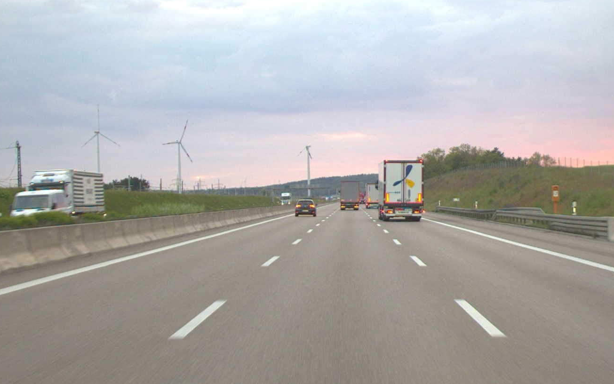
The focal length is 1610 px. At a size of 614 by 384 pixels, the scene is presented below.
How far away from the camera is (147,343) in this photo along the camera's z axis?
16.1 meters

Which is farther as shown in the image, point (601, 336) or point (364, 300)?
point (364, 300)

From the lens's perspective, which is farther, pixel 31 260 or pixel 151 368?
pixel 31 260

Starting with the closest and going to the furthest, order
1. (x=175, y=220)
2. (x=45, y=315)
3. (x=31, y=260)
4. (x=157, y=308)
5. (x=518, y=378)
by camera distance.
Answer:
(x=518, y=378) → (x=45, y=315) → (x=157, y=308) → (x=31, y=260) → (x=175, y=220)

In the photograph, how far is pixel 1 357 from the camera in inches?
575

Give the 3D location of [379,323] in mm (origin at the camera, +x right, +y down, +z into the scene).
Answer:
(837, 1508, 18557)

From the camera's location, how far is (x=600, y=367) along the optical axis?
550 inches

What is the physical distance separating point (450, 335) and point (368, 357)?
7.95 ft

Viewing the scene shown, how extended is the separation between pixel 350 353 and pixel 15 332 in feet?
14.1

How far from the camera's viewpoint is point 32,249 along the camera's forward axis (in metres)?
33.0

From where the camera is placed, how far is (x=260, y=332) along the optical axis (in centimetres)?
1743

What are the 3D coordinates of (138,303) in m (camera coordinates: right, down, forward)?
(-2.32, 1.52, 22.23)

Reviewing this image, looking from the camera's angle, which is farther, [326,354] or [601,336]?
[601,336]

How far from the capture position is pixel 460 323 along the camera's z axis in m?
18.9

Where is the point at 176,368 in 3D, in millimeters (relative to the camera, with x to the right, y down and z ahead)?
(-1123, 1503, 13845)

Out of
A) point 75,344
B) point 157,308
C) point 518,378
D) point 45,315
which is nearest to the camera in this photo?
point 518,378

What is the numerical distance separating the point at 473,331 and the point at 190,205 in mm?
52942

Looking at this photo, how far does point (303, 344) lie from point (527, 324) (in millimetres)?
3567

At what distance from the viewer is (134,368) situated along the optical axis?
540 inches

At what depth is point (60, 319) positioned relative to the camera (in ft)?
62.9

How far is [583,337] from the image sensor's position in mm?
17033

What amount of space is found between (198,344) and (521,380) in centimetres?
417

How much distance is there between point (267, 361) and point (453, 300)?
878 cm
